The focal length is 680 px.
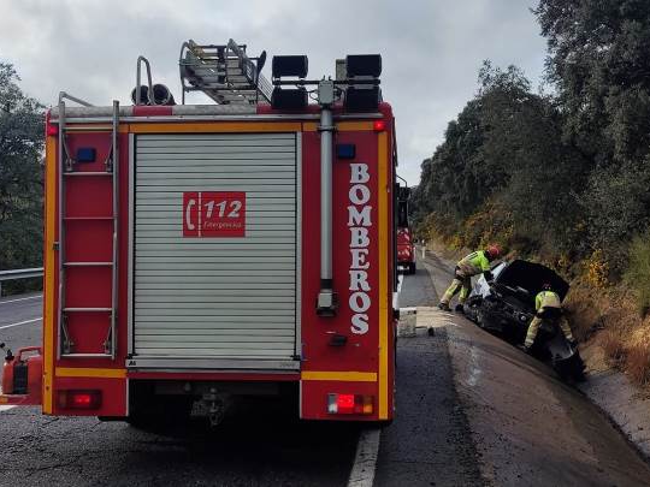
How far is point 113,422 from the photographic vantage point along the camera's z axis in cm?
617

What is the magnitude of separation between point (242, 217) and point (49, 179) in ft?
4.34

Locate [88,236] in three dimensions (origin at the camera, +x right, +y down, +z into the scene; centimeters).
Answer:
(-160, -5, 458)

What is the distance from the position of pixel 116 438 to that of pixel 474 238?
35.0m

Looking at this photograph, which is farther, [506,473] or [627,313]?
[627,313]

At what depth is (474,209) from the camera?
44782mm

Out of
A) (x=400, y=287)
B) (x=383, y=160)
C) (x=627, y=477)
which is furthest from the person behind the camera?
(x=400, y=287)

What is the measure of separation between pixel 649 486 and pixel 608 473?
432 mm

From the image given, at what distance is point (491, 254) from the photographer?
13.3m

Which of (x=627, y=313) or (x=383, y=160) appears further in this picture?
(x=627, y=313)

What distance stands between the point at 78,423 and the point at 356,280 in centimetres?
325

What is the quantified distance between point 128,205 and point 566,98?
14.2m

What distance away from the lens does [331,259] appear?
4.43 meters

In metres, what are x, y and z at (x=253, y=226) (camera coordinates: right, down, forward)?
(-0.48, -0.11, 4.52)

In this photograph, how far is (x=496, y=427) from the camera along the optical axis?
616cm

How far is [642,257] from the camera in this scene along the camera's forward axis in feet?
37.4

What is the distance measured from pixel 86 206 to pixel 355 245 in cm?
185

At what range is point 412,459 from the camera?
5067 millimetres

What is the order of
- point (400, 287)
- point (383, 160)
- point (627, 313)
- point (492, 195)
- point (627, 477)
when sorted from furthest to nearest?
point (492, 195) > point (400, 287) > point (627, 313) > point (627, 477) > point (383, 160)

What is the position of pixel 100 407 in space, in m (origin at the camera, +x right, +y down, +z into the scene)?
(-1.52, 1.11, 4.56)

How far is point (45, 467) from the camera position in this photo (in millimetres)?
4905

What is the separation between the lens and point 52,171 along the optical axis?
4551 mm

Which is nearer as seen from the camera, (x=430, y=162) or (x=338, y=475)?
(x=338, y=475)
